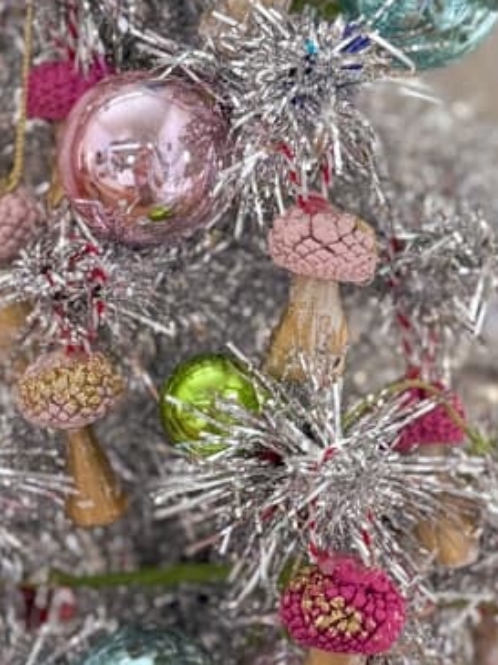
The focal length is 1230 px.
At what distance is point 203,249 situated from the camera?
1.80 ft

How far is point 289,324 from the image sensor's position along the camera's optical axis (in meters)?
0.49

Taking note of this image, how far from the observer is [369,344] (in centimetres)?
65

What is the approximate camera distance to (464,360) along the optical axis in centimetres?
70

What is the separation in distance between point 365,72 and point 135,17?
116 millimetres

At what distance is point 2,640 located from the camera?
0.58 metres

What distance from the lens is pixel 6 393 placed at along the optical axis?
0.59 metres

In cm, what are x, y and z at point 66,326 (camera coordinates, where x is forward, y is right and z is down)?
(49, -7, 0)

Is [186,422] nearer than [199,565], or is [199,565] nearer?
[186,422]

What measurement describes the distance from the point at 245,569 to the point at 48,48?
25 centimetres

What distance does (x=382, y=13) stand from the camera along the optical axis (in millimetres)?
489

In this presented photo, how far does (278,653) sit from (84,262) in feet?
0.70

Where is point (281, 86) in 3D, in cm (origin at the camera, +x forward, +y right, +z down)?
(46, 1, -9)

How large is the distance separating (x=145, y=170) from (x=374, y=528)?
0.53 feet

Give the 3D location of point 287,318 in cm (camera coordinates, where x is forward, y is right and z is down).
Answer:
(49, 2, -1)

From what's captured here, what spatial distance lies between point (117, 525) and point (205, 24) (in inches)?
10.3

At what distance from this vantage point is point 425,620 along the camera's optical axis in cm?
55

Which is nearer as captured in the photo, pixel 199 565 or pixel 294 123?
pixel 294 123

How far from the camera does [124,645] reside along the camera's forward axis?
54cm

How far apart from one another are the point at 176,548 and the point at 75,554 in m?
0.06

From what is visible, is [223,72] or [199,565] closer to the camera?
[223,72]
